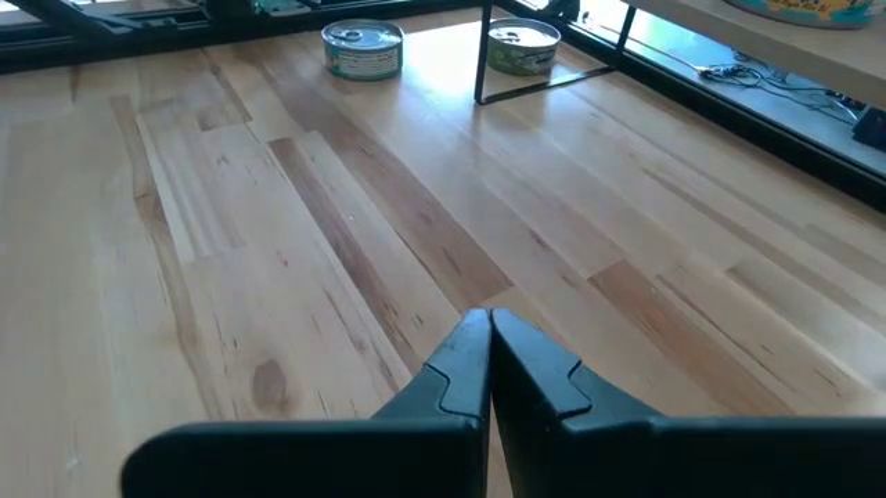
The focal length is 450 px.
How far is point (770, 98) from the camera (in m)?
0.462
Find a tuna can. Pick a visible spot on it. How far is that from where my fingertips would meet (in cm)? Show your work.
Where the fingertips would meet: pixel (495, 326), depth: about 10.9 cm
Tuna can: pixel (362, 40), depth: about 46.6 cm
Forward = object depth - fingertip depth = 46.6 - 10.9 = 35.7 cm
Right of the fingertips: about -10.4 cm
Down from the fingertips: about -23.7 cm
Straight-line distance = sqrt(forward^2 + right^2 + down^2) = sqrt(35.7^2 + (-10.4)^2 + (-23.7)^2) = 44.1 cm
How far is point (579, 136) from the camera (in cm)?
42.4
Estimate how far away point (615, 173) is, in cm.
38.4
